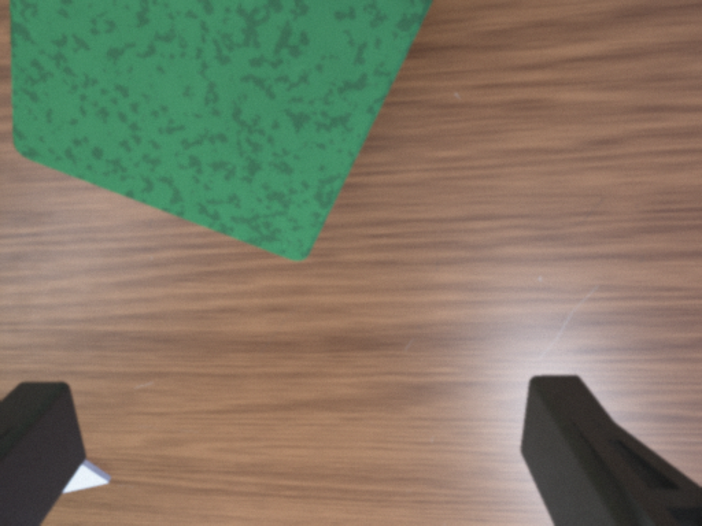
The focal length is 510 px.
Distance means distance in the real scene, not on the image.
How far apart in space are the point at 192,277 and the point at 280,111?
88 millimetres

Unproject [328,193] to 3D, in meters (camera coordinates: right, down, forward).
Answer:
(-0.005, -0.016, 0.119)

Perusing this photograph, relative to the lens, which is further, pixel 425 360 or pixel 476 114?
pixel 425 360

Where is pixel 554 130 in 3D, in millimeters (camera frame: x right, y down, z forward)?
(53, -34, 131)

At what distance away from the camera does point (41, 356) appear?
213mm

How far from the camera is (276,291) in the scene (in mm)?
176

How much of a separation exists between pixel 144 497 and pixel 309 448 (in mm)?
120

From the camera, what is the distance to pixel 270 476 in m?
0.260

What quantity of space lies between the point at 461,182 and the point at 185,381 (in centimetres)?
14.5

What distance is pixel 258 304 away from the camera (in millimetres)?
181

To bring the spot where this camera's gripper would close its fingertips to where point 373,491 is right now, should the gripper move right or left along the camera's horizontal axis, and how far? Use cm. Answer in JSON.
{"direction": "right", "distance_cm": 2.1}

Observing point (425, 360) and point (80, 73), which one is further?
point (425, 360)

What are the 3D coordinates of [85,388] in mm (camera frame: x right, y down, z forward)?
(-118, 56, 225)

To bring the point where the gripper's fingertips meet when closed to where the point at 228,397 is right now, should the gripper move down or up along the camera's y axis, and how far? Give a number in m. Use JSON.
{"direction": "down", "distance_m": 0.028}

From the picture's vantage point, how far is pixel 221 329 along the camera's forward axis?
19.2cm

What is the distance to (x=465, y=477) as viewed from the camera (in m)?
0.243

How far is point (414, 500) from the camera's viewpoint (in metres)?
0.263

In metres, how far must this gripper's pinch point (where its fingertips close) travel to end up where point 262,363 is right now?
0.107

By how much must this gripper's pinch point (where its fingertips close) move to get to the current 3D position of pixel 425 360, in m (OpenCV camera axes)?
(0.038, 0.007, 0.094)

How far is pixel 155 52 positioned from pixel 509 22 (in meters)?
0.078

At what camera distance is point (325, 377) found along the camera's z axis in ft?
0.670

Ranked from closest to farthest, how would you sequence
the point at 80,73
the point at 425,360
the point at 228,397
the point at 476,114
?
the point at 80,73
the point at 476,114
the point at 425,360
the point at 228,397

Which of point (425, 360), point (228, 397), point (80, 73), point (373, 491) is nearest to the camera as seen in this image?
point (80, 73)

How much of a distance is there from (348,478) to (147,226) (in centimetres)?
16.5

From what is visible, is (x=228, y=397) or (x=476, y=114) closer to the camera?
(x=476, y=114)

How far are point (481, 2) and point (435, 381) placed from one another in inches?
5.36

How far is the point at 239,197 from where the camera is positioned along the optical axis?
122mm
